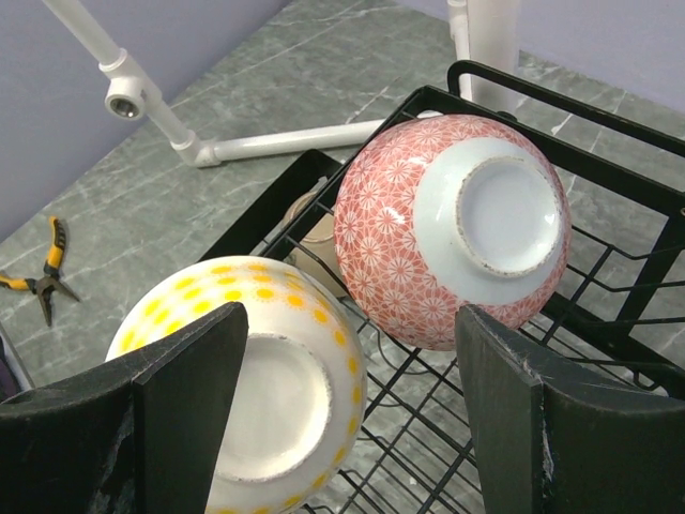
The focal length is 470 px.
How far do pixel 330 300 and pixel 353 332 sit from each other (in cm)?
1.9

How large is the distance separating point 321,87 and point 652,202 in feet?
1.73

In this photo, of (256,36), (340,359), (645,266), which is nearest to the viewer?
(340,359)

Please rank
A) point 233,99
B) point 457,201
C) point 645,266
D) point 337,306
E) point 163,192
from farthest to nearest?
point 233,99 > point 163,192 > point 645,266 > point 337,306 > point 457,201

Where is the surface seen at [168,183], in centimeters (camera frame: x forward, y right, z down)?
(64.3, -23.5, -10.0)

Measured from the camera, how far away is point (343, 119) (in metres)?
0.61

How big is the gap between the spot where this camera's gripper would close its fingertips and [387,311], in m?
0.06

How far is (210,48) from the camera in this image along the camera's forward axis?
744mm

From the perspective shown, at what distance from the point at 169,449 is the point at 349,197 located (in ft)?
0.45

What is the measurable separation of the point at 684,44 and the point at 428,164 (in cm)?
43.9

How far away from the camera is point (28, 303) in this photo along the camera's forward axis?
0.61 metres

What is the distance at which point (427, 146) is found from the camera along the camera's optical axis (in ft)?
0.62

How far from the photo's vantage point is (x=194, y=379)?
0.354 ft

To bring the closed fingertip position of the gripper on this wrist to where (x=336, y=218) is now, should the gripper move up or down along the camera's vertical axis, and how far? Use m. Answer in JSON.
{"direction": "up", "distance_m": 0.036}

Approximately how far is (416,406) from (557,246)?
27.7 centimetres

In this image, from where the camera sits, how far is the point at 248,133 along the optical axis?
25.52 inches

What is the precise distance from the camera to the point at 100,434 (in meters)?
0.07

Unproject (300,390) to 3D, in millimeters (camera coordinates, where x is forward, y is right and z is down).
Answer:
(176, -16, 50)

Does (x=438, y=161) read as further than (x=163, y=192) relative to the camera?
No

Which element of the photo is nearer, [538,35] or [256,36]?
[538,35]

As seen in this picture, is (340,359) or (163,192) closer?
(340,359)

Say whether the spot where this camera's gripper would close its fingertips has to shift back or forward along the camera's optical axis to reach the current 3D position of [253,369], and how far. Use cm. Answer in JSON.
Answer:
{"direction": "forward", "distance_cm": 2.3}

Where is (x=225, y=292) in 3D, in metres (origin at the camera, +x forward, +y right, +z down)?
(0.188, -0.046, 0.014)

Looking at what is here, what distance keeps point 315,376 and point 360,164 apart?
9.7cm

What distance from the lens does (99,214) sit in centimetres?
65.1

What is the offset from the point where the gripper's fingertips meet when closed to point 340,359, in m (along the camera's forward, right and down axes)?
(0.042, -0.003, 0.024)

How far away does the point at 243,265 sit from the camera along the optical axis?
212mm
